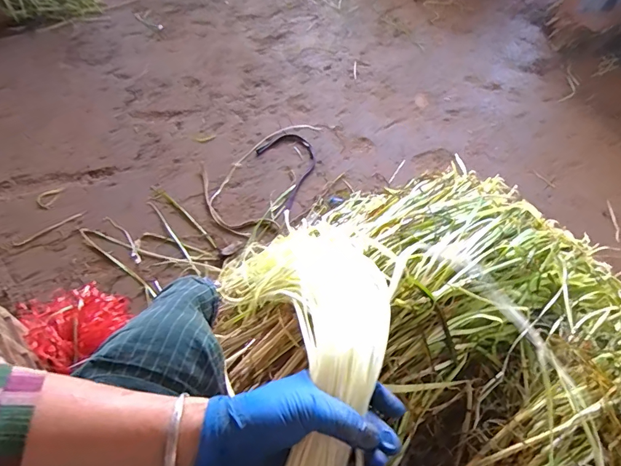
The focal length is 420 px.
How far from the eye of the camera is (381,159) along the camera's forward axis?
1188 mm

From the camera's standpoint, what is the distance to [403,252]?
513 mm

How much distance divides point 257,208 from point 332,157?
27.5cm

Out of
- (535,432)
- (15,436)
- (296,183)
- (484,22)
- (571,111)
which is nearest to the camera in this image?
(15,436)

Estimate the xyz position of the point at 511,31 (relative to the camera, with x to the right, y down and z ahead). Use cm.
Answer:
(82.4, -82.5, 163.6)

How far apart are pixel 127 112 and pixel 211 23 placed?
0.548 m

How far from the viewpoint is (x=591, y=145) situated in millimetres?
1226

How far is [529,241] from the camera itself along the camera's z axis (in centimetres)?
58.4

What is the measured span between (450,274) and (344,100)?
0.970 metres

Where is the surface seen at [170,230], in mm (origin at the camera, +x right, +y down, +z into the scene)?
(-323, -7, 1017)

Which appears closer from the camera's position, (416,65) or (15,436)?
(15,436)

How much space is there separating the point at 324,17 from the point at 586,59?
1.037 m

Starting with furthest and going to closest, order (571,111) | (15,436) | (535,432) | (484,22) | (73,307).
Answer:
(484,22), (571,111), (73,307), (535,432), (15,436)

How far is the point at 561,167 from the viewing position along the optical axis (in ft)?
3.847

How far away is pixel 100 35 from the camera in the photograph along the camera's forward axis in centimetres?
152.9

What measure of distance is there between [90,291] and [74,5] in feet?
3.720

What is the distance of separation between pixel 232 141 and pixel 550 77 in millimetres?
1169

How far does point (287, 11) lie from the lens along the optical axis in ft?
5.516

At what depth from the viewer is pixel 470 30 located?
165.3 centimetres

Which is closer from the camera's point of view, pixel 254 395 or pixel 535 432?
pixel 254 395

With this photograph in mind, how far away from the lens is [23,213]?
1033mm

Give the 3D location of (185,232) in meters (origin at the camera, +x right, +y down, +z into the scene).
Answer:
(-0.287, -0.002, 1.016)

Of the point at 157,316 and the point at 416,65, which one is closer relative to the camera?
the point at 157,316
